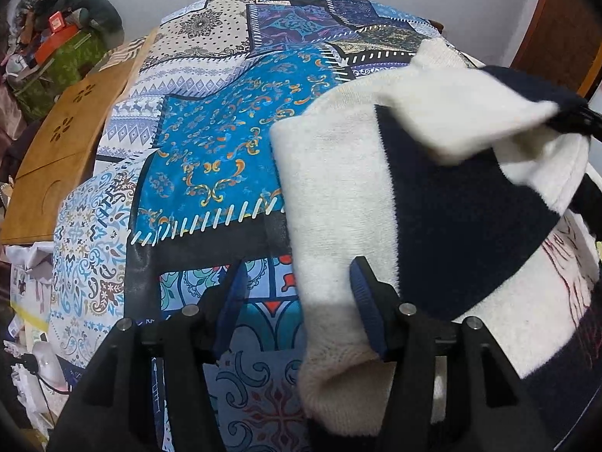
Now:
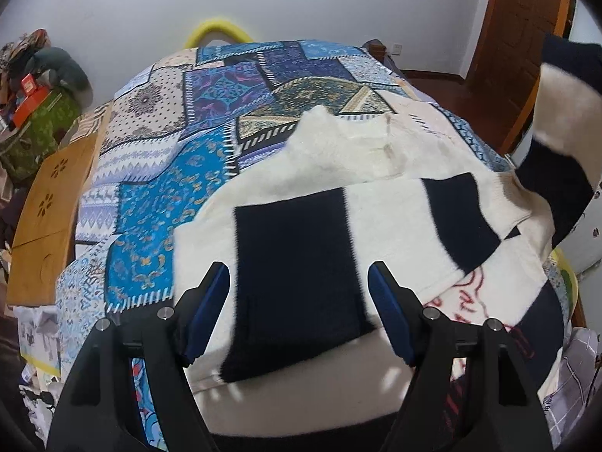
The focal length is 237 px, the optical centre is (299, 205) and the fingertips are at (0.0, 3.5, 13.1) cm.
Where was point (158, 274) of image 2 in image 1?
[232, 183]
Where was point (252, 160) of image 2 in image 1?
[369, 71]
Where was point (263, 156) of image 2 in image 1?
[382, 69]
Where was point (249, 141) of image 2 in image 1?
[356, 57]
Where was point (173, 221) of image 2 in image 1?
[261, 121]
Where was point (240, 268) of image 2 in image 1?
[392, 172]
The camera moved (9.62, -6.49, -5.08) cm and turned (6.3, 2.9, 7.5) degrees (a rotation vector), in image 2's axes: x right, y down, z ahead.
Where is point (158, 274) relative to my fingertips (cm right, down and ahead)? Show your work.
Match in image 1: (232, 183)
Lens distortion: too large to triangulate
Estimated depth: about 21.8 cm
Right of the camera: about -15.4 cm
Down from the camera: about 7.5 cm
From the fingertips = (right, down, depth) - fingertips = (-15.4, 7.5, 21.8) - (0.0, 3.5, 13.1) = (-15.4, 4.0, 8.7) cm
If I closed now, would that point be between the fingertips? no
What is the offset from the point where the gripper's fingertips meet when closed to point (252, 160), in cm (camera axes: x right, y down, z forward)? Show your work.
Match in image 1: (369, 71)
Lens distortion: too large to triangulate
Estimated depth: about 26.7 cm
Right of the camera = (x - centre x) * depth / focal length = (252 - 299) * 26.7 / 237 = -5.3 cm
Down from the camera = (y - centre y) * depth / focal length = (160 - 205) * 26.7 / 237 = -5.1 cm
From the fingertips = (right, down, depth) - fingertips = (-5.3, -5.1, 26.7) - (0.0, 3.5, 13.1) = (-5.3, -8.6, 13.6) cm
If I closed now, would that point be between the fingertips? no
